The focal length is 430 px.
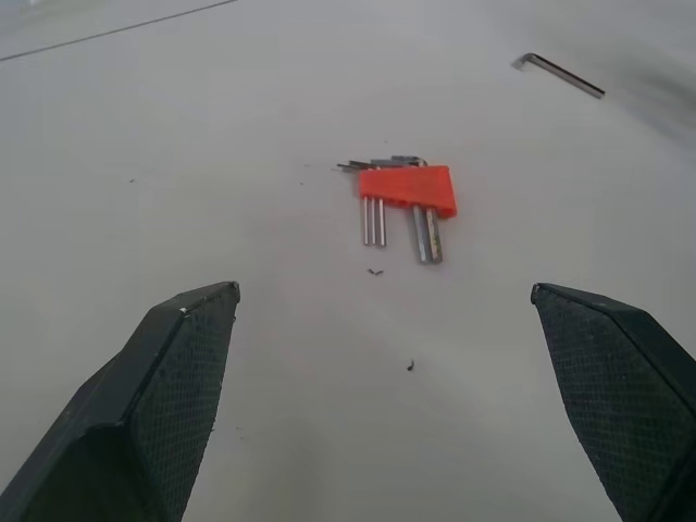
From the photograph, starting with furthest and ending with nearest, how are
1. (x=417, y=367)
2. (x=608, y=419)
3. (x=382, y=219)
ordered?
1. (x=382, y=219)
2. (x=417, y=367)
3. (x=608, y=419)

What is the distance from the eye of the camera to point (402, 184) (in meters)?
0.211

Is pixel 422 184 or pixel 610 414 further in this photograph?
pixel 422 184

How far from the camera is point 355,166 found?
0.712 ft

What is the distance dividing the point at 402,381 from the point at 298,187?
104 millimetres

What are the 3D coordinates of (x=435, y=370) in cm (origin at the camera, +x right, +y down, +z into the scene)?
(3.1, 3.7, 15.1)

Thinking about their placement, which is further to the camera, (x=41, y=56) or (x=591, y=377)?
(x=41, y=56)

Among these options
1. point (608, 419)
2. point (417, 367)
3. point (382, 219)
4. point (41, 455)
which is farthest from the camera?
point (382, 219)

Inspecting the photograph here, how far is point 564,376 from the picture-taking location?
8.9 centimetres

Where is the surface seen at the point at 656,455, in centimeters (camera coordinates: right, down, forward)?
(4.5, 2.8, 6.3)

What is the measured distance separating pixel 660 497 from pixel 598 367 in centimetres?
2.2

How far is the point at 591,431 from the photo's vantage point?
79 mm

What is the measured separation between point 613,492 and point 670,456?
1.6cm

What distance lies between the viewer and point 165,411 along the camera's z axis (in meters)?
0.065

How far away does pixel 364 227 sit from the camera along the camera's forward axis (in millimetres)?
197

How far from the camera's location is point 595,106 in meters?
0.304

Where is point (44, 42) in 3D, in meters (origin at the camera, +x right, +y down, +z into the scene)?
(-0.166, -0.121, 0.231)

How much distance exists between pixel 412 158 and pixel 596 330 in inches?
6.50

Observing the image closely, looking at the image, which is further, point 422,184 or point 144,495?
point 422,184

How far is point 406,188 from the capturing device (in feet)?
0.688

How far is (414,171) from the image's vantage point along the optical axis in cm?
21.6

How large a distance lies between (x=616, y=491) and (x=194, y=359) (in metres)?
0.075

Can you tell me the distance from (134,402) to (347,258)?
0.132m
